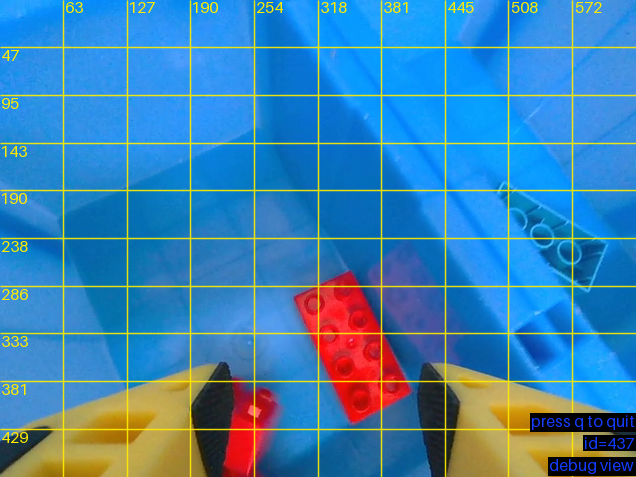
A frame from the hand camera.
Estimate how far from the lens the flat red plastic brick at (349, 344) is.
18.4 cm
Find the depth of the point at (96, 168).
19.3 cm
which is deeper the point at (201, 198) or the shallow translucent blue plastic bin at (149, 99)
The point at (201, 198)
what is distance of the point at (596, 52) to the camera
19.5 cm
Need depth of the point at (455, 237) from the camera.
10.8 cm
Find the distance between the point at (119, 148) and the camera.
18.9 cm
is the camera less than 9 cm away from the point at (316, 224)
No
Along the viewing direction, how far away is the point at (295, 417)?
19.0 cm
